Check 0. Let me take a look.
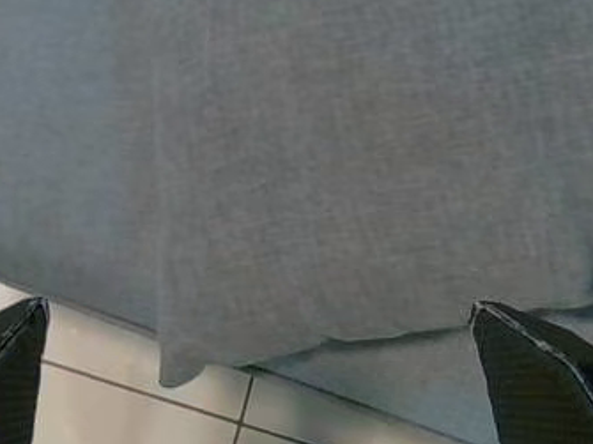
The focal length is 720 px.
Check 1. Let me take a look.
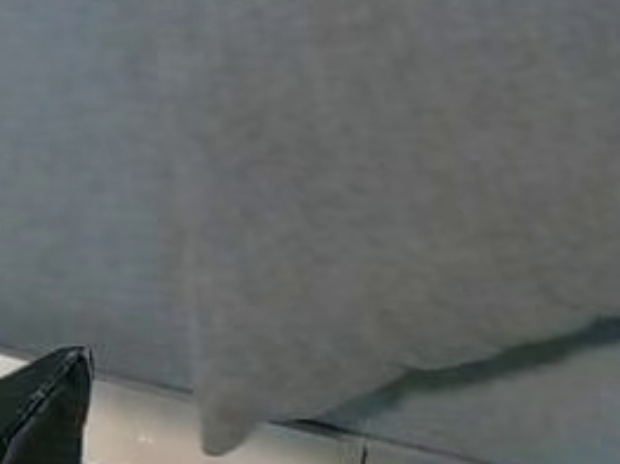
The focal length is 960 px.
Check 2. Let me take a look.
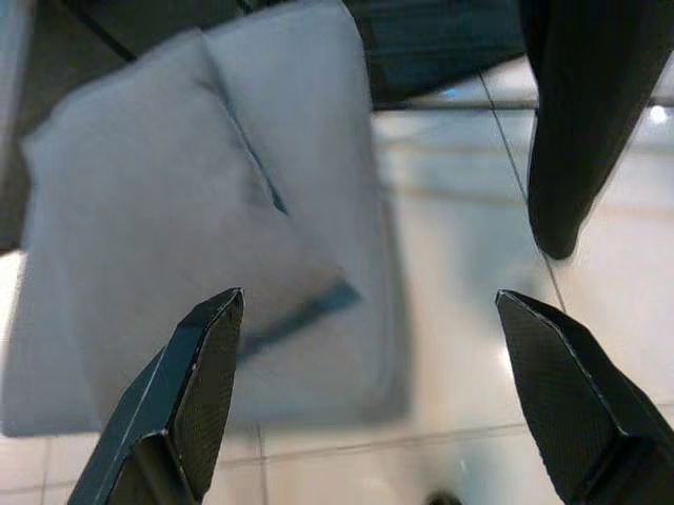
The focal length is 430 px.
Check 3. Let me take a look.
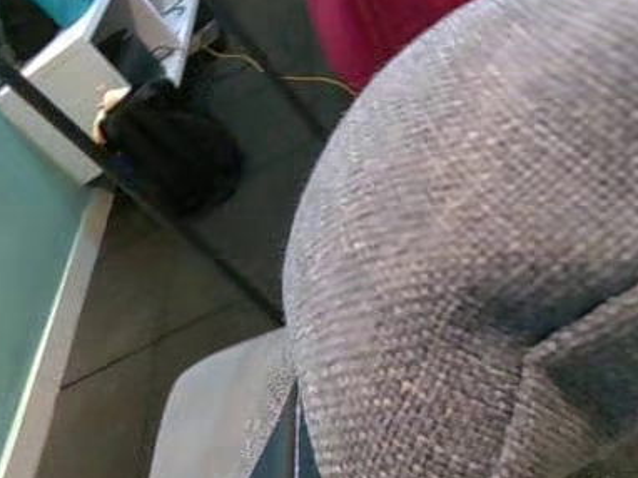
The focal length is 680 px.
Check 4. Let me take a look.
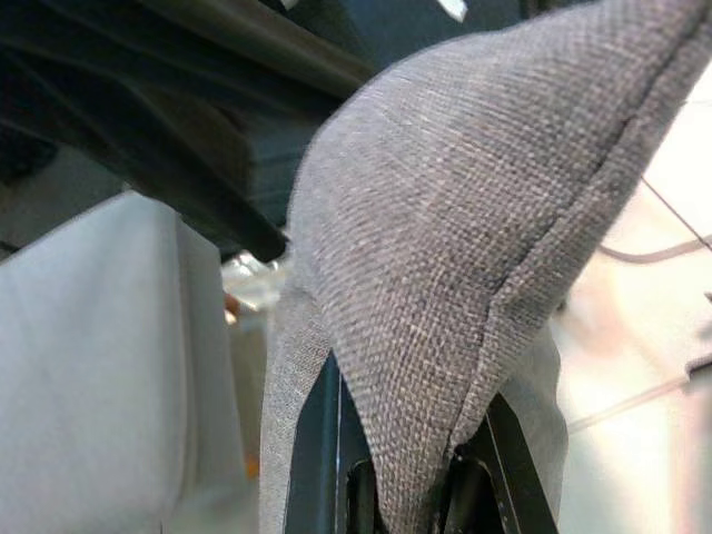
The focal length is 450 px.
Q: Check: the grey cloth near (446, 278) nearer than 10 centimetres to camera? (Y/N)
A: Y
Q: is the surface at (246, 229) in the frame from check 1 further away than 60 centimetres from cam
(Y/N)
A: N
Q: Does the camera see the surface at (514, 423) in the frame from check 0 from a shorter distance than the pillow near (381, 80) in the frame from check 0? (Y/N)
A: Y
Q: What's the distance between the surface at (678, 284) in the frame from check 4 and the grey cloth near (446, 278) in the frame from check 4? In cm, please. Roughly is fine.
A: The real-world distance between the surface at (678, 284) in the frame from check 4 and the grey cloth near (446, 278) in the frame from check 4 is approximately 84 centimetres.
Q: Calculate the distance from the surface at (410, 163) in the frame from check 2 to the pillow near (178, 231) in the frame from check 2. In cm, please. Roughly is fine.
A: The actual distance between the surface at (410, 163) in the frame from check 2 and the pillow near (178, 231) in the frame from check 2 is close to 59 centimetres.
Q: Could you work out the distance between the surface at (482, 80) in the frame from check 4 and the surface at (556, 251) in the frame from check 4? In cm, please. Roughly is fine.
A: Straight-line distance, the surface at (482, 80) in the frame from check 4 to the surface at (556, 251) in the frame from check 4: 3 centimetres.
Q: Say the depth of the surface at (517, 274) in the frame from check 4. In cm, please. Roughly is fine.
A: The range from the camera to the surface at (517, 274) in the frame from check 4 is 6 centimetres.
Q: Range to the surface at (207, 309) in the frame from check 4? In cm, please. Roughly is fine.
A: Along the camera's viewing axis, the surface at (207, 309) in the frame from check 4 is 81 centimetres out.
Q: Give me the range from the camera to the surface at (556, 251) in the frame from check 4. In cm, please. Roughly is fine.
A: Looking through the camera, the surface at (556, 251) in the frame from check 4 is about 6 centimetres away.
